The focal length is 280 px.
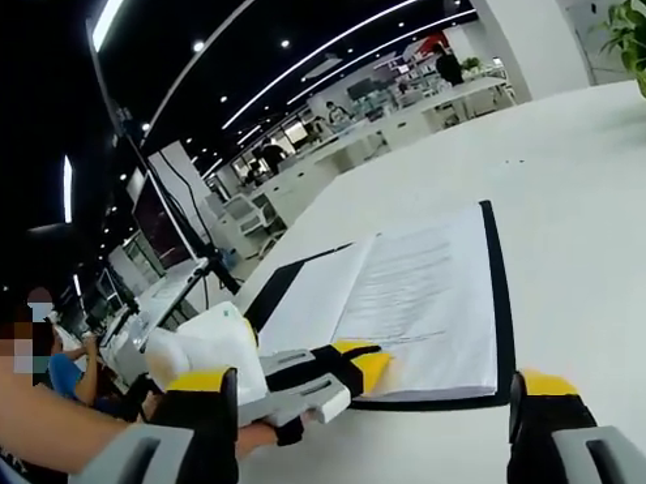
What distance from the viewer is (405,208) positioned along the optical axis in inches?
20.61

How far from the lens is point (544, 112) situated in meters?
0.545

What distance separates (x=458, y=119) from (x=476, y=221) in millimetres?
4495

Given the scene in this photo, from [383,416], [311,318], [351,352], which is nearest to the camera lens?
[383,416]

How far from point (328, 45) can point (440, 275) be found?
5453 mm

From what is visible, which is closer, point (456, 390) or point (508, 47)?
point (456, 390)

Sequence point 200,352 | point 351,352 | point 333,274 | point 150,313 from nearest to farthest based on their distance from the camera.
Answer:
point 200,352
point 351,352
point 333,274
point 150,313

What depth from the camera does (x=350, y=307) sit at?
1.126 ft

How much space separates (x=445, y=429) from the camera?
0.511ft

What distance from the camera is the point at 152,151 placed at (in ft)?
13.408

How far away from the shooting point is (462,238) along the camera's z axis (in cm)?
31.8

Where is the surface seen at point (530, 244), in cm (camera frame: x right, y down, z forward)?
(23.2, 0.0, 24.7)

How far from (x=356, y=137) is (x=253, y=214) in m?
1.487

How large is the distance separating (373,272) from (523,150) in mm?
412

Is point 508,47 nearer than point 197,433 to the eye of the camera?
No

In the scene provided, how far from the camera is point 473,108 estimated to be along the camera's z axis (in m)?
3.660

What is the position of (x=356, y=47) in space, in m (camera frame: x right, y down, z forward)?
(0.587, -4.605, 5.306)

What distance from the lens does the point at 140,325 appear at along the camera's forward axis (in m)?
0.550

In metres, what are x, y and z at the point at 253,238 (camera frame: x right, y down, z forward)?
(-0.883, -0.055, 3.434)

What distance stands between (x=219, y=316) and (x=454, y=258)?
0.833ft

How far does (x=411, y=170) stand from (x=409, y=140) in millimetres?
1725

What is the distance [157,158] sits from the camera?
392.7 centimetres

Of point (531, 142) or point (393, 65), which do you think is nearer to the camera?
point (531, 142)
